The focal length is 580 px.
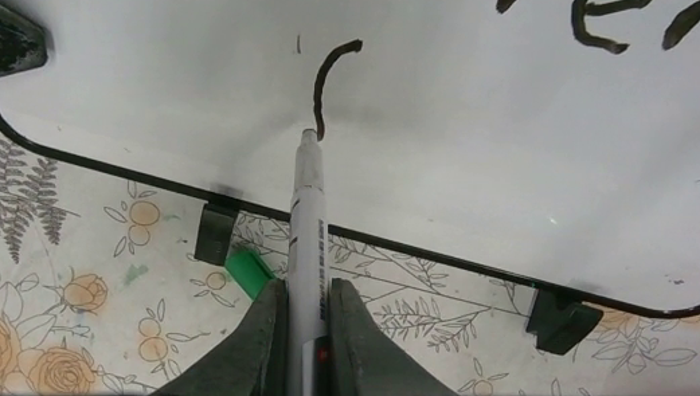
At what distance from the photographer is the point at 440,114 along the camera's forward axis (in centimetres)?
18.5

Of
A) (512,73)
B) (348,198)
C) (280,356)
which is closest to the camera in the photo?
(280,356)

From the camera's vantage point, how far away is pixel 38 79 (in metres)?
0.194

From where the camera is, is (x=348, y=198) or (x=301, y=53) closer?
(x=301, y=53)

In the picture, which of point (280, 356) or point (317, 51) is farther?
point (317, 51)

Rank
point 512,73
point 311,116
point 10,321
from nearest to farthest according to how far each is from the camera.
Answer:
point 512,73 < point 311,116 < point 10,321

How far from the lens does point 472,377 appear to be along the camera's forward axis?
26.9 cm

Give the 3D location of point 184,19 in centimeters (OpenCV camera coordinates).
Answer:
(-4.9, -5.2, 17.0)

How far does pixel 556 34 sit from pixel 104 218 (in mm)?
192

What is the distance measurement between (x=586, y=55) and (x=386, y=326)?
5.81 inches

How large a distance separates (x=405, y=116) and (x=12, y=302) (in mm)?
190

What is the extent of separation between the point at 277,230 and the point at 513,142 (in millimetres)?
112

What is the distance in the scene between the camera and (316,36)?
0.169m

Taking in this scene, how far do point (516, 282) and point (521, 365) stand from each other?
0.039 m

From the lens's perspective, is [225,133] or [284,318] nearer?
[284,318]

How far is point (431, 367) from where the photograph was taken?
10.49 inches

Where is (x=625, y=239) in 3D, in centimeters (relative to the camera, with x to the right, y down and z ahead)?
(10.2, 1.6, 22.0)

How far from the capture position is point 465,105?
0.182m

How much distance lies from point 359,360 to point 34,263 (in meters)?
0.209

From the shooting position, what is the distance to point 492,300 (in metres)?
0.268

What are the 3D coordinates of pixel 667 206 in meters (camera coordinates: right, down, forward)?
(0.108, 0.003, 0.204)

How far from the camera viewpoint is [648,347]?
0.907 feet

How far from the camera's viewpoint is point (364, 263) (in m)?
0.261
